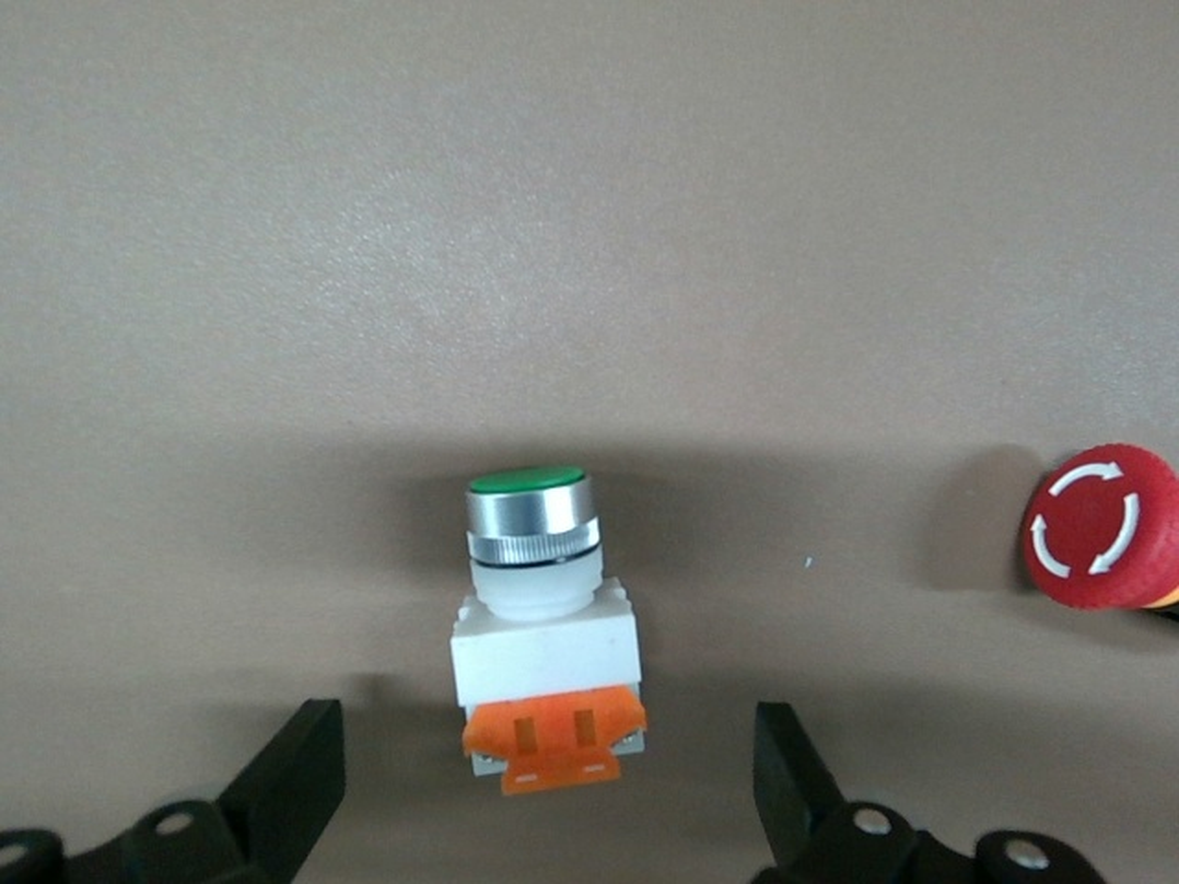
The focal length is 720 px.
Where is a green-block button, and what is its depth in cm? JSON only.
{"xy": [535, 477], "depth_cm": 15.4}
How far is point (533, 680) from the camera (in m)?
0.143
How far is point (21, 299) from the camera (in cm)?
15.1
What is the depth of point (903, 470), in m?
0.174
